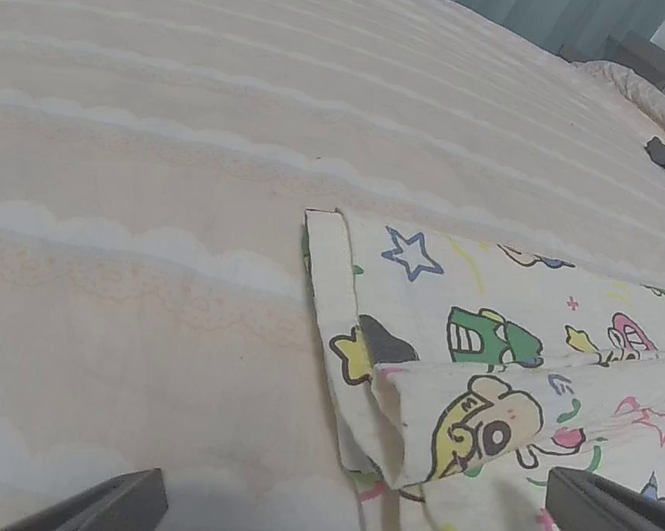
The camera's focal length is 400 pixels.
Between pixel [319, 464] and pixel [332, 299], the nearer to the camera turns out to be pixel [319, 464].
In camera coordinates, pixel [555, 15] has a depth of 1279 mm.
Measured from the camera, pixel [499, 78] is 498 mm away.
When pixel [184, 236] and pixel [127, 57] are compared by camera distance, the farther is pixel [127, 57].
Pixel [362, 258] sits 154 mm from the camera.
